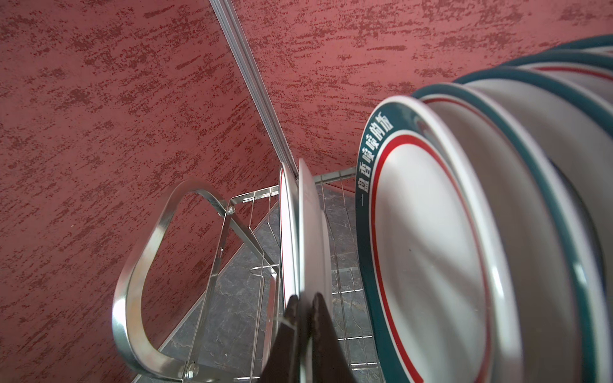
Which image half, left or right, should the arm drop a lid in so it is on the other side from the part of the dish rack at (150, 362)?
right
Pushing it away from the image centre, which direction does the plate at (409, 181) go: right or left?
right
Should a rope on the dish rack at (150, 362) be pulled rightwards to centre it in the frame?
yes
